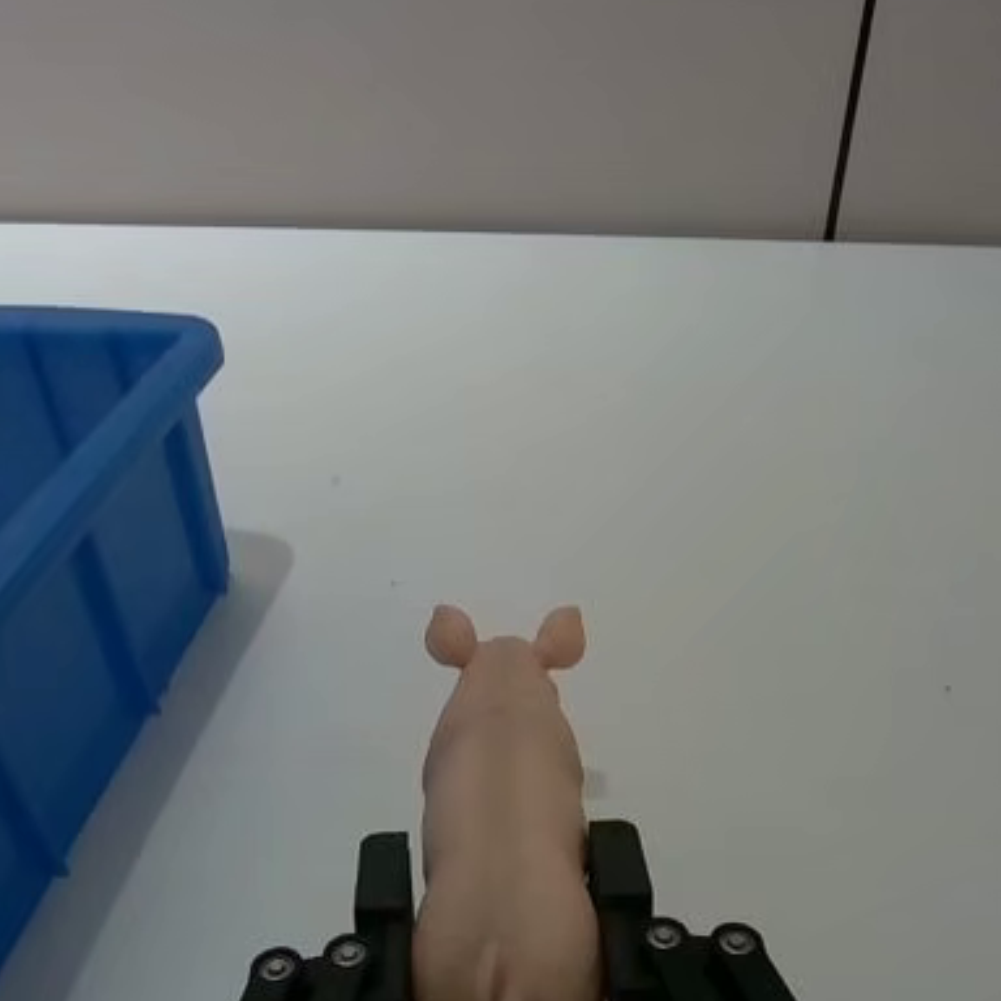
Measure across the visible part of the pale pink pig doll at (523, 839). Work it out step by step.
True span ≈ 2.6 cm
Edge pixels: (420, 839), (582, 839)
Apparent span = 582 − 420 = 162 px
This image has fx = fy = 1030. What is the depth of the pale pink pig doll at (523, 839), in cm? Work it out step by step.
Distance from the camera = focal length × true span ÷ apparent span = 1030 × 2.6 ÷ 162 = 16.5 cm
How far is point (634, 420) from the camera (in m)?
0.348
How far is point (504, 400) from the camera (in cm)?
36.2
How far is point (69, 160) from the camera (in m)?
0.506
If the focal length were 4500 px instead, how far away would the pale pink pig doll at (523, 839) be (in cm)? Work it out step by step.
Distance from the camera = focal length × true span ÷ apparent span = 4500 × 2.6 ÷ 162 = 72.2 cm
